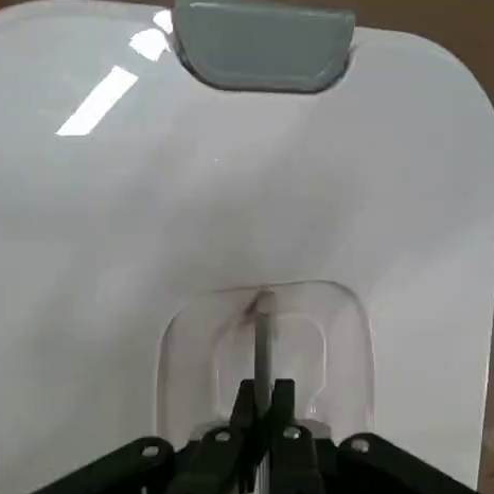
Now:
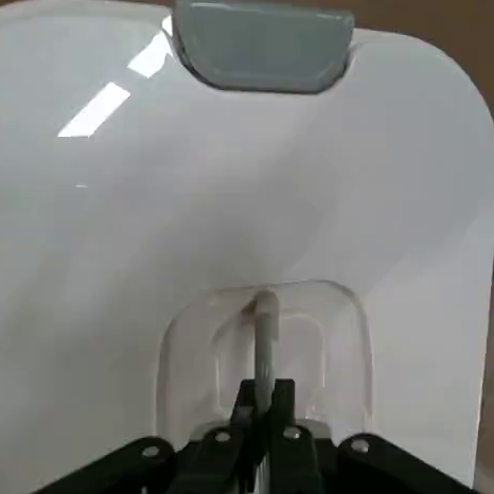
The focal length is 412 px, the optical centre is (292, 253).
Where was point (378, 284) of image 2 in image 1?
[423, 228]
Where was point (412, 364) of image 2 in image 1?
[462, 314]
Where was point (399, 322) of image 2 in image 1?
[446, 269]
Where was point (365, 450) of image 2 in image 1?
on the gripper
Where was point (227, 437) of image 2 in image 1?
on the gripper
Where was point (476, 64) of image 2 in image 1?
out of view
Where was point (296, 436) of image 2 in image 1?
on the gripper
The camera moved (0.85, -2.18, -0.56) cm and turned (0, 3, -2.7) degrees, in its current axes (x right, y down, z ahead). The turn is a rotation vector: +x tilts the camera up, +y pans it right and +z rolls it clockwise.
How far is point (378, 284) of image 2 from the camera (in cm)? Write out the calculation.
In image 1: (423, 228)
Lens distortion: small
With the camera's turn undone = (423, 228) rotated by (0, -3, 2.7) degrees = (401, 234)
Shift in y = 234 - 284 = -50 px
Pixels from centre = 234 - 253 = -19 px
Depth = (focal length · move down - pixels from centre · move ahead) / shift = (412 · (-2.18) - (-19) · (-0.56)) / (-50) = (-898.16 - 10.64) / (-50) = -908.8 / (-50) = 18.2 cm
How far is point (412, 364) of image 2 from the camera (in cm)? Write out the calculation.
In image 1: (462, 314)
Lens distortion: small
With the camera's turn undone = (462, 314) rotated by (0, -3, 2.7) degrees = (434, 320)
Shift in y = 320 - 364 = -44 px
Pixels from centre = 320 - 253 = 67 px
Depth = (focal length · move down - pixels from centre · move ahead) / shift = (412 · (-2.18) - 67 · (-0.56)) / (-44) = (-898.16 - (-37.52)) / (-44) = -860.64 / (-44) = 19.6 cm
